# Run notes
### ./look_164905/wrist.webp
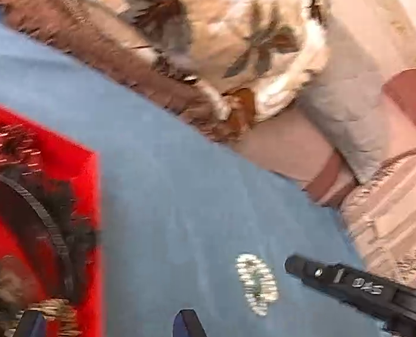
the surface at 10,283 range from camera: 160 mm
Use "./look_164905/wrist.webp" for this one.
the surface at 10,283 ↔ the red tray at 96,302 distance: 56 mm
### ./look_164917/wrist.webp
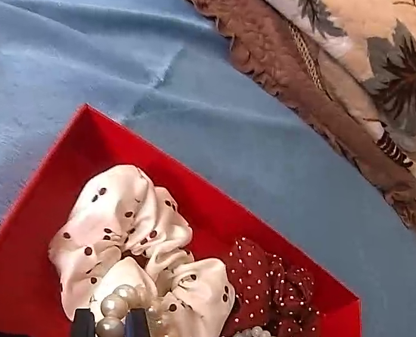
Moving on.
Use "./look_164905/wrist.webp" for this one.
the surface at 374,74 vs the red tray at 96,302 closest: The red tray at 96,302
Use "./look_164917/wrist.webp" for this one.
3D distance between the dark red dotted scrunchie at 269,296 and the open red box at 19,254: 128 mm
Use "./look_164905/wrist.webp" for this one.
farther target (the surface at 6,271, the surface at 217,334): The surface at 217,334
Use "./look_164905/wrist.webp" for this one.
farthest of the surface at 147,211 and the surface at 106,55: The surface at 106,55
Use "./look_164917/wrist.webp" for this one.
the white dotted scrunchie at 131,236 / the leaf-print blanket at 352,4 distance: 376 mm
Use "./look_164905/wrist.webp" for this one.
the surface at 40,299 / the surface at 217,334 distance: 179 mm
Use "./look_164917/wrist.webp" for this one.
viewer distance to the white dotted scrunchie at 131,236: 154 mm
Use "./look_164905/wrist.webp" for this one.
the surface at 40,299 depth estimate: 204 mm
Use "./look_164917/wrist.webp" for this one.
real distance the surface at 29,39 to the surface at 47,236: 157 mm
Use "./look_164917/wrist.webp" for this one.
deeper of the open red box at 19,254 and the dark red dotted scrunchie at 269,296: The dark red dotted scrunchie
